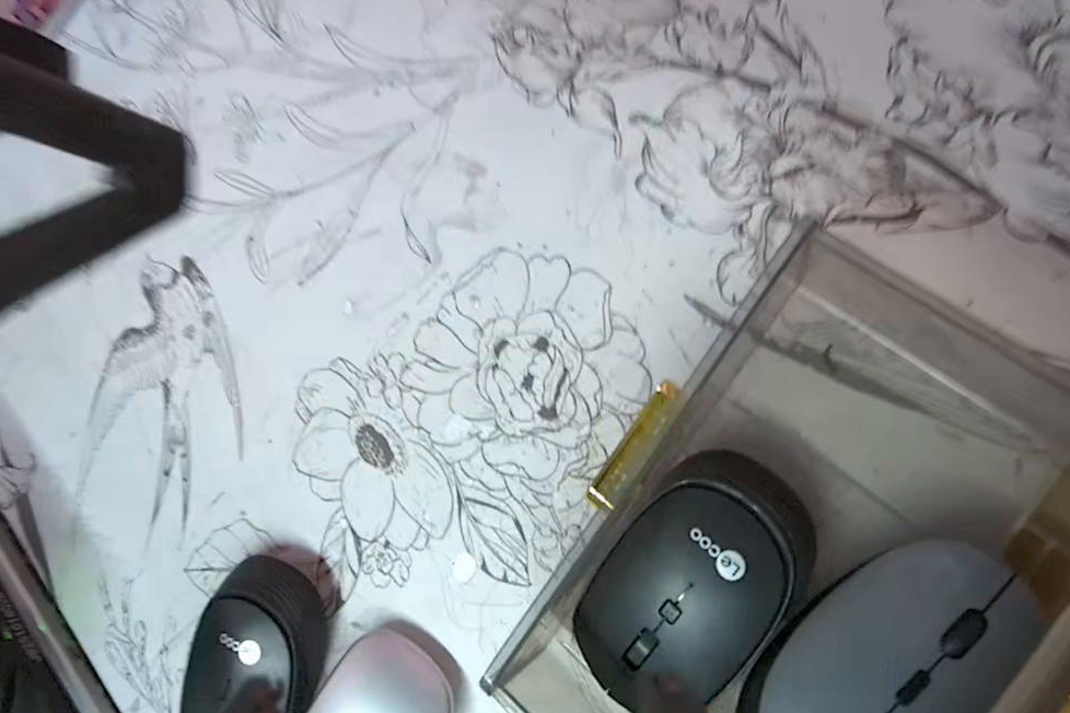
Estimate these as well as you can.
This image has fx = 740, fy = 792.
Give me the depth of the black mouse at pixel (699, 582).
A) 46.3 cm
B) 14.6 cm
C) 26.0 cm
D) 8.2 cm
C)

